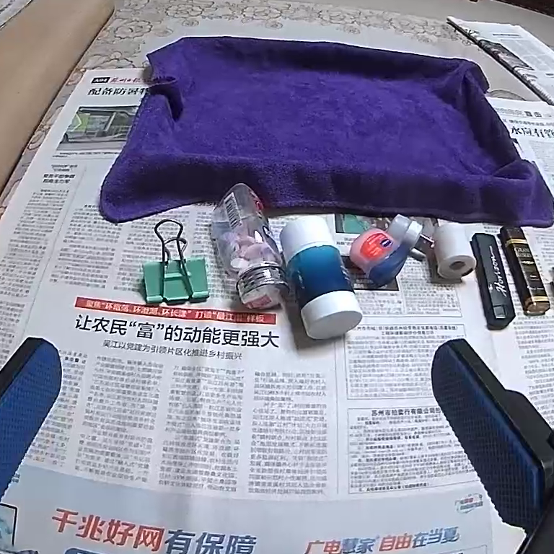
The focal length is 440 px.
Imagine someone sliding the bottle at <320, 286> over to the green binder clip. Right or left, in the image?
Left
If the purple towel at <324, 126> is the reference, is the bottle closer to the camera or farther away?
Closer
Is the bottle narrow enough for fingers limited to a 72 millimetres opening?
Yes
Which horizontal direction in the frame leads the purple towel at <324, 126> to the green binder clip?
Left
